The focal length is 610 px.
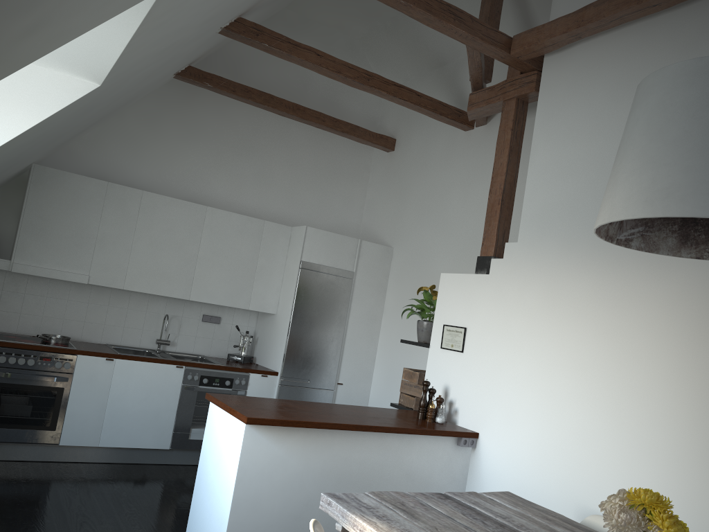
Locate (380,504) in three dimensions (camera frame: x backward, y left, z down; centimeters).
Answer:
(-256, -11, 100)

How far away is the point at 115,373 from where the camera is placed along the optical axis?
5149 mm

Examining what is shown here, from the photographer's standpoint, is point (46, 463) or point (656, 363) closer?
point (656, 363)

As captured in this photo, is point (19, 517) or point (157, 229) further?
point (157, 229)

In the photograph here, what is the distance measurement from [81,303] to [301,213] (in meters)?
2.45

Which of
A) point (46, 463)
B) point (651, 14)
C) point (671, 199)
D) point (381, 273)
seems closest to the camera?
point (671, 199)

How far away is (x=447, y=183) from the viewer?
6000mm

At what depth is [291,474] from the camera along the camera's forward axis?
3478 mm

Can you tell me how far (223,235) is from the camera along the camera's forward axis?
19.4ft

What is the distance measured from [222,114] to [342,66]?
1825 millimetres

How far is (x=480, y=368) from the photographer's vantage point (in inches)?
167

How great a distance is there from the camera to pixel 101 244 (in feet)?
17.6

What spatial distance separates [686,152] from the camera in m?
1.76

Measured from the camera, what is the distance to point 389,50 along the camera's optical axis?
22.6 feet

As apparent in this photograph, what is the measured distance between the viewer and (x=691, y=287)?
3087 millimetres

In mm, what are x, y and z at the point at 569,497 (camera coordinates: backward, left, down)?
(-3454, -1209, 1299)

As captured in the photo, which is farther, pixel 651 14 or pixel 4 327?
pixel 4 327

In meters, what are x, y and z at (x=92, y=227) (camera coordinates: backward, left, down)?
(-5.31, 2.27, -0.33)

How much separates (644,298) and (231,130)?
14.8ft

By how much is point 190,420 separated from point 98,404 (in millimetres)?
796

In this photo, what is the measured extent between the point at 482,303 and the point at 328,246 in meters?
2.22

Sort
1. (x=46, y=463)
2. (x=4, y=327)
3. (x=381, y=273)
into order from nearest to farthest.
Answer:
1. (x=46, y=463)
2. (x=4, y=327)
3. (x=381, y=273)

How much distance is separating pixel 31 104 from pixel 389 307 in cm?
401
